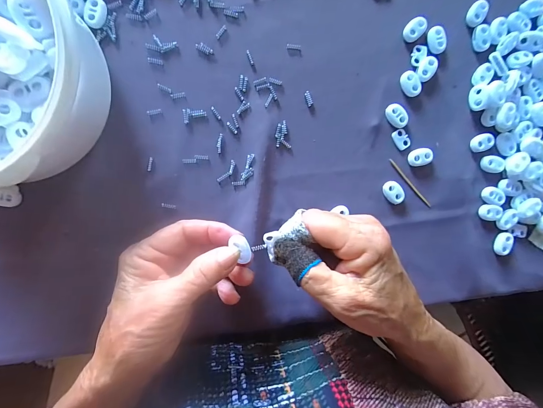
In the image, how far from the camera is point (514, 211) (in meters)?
0.254

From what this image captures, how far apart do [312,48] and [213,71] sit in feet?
0.288

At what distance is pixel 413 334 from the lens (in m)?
0.178

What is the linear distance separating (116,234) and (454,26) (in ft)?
1.147

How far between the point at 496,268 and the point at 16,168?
0.394 metres

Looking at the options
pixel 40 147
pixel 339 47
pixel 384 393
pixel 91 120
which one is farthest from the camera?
pixel 339 47

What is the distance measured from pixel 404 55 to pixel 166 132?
221mm

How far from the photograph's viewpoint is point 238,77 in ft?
0.747

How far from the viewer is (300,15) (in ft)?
0.745

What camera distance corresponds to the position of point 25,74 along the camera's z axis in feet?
0.500

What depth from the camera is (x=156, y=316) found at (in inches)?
6.44

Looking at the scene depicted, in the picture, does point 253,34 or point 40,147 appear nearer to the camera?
point 40,147

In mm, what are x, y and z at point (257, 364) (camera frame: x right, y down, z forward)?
(-12, 139, 233)

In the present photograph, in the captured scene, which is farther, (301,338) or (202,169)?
(301,338)

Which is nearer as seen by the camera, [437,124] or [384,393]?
[384,393]

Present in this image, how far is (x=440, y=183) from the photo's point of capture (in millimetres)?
251

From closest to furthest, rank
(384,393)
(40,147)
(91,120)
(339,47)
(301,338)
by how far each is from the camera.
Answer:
(40,147)
(91,120)
(384,393)
(339,47)
(301,338)

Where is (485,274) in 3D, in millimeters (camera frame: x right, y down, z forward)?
(211, 70, 265)

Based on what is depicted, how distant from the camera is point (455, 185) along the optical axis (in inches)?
9.92

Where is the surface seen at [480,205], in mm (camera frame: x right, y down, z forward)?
(201, 2, 258)

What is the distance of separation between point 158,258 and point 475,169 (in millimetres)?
290

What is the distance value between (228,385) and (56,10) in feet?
0.867

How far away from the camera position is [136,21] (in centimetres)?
21.7
